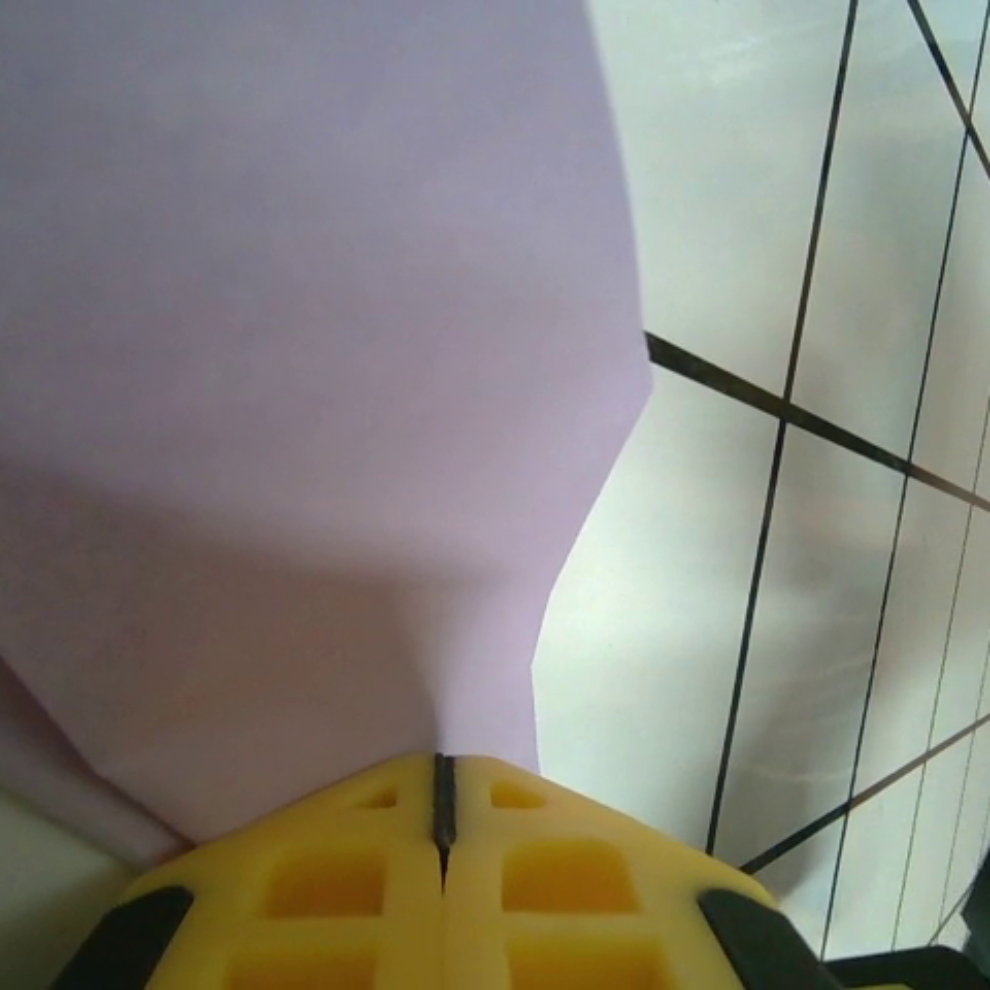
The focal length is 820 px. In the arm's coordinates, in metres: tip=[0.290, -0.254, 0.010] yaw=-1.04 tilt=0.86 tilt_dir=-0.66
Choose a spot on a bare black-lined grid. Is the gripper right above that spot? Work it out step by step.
Bare black-lined grid: pixel (667, 355)
Where the gripper would land: (417, 784)
Error right in the picture ~ 0.053 m
Error up in the picture ~ 0.050 m
Picture right, in the arm's axes = (cos(yaw), sin(yaw)) = (cos(-1.04), sin(-1.04)) = (0.506, -0.862)
Picture up, in the arm's axes = (-sin(yaw), cos(yaw)) = (0.862, 0.506)
Move = error right * picture right + error up * picture up = 0.053 * (0.506, -0.862) + 0.050 * (0.862, 0.506) = (0.070, -0.020) m
Goal = tip + move = (0.290, -0.254) + (0.070, -0.020) = (0.360, -0.274) m
Length of the move = sqrt(0.070**2 + (-0.020)**2) = 0.073 m
Lined up (within 0.02 m)? 0.073 >= 0.02, so no
